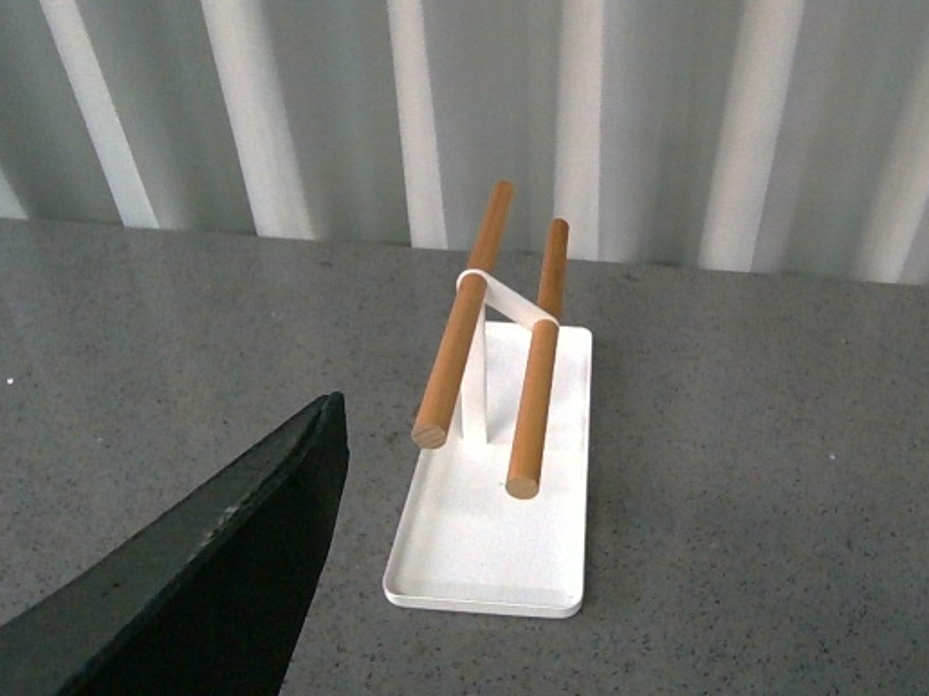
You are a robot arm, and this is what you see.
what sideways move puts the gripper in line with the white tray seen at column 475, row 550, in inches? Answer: Left 2.4 in.
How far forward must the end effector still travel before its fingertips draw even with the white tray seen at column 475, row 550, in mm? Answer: About 193 mm.
